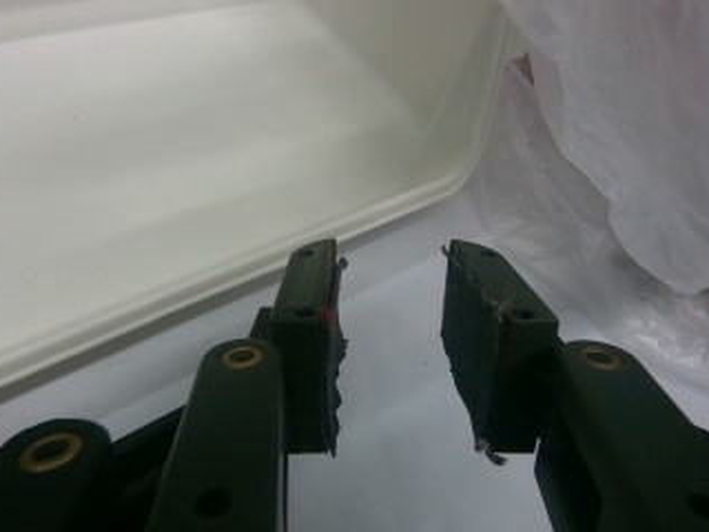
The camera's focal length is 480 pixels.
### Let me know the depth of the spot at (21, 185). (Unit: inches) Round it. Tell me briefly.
Close to 7 inches.

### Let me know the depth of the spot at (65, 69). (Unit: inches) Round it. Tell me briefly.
Close to 8 inches.

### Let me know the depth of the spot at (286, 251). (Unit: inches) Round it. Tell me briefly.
Close to 7 inches.

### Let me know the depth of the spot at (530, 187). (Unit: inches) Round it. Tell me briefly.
Close to 8 inches.

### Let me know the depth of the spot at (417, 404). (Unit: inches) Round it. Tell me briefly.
Close to 6 inches.

